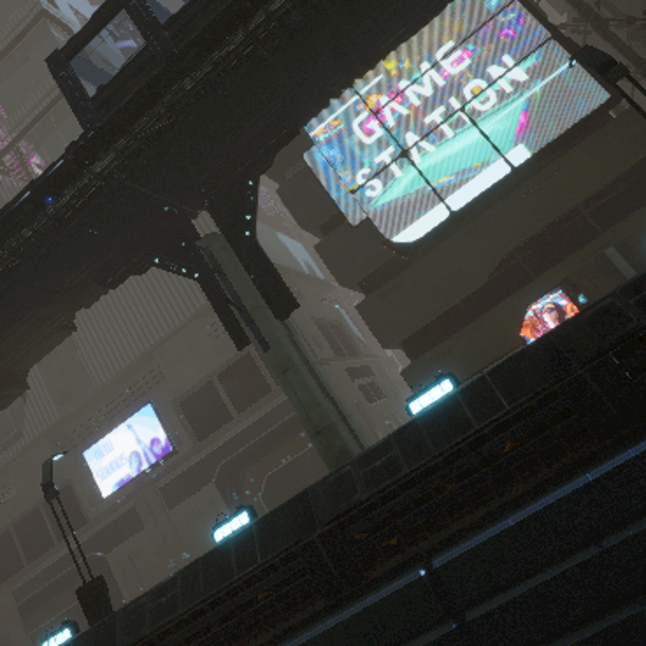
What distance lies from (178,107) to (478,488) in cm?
1103

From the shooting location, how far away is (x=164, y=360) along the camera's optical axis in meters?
29.7

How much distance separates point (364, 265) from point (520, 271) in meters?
5.82

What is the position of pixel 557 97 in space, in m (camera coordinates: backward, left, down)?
(-19.83, -8.20, -8.02)

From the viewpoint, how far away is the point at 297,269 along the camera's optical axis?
3440cm

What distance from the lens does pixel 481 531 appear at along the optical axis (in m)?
10.5

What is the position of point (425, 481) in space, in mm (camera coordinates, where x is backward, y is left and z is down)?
(-11127, -1902, 2962)

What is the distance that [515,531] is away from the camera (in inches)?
396

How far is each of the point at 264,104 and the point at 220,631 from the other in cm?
1284

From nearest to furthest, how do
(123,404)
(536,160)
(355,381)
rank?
(536,160) < (355,381) < (123,404)

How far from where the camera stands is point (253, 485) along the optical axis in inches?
1099

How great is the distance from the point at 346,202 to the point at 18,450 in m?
24.1

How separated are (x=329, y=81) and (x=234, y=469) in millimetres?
19431

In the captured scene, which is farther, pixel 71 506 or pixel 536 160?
pixel 71 506

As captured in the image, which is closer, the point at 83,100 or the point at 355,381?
the point at 83,100

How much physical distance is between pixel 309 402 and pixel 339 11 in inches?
388

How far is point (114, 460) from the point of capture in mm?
30198

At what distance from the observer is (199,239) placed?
1663cm

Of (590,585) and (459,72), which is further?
(459,72)

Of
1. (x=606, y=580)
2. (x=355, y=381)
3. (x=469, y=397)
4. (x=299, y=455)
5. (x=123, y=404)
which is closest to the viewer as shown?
(x=606, y=580)

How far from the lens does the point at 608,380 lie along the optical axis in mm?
10178

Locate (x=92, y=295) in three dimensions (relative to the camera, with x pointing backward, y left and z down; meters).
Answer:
(-18.91, 8.03, -0.99)

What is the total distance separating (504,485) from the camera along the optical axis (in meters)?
10.8
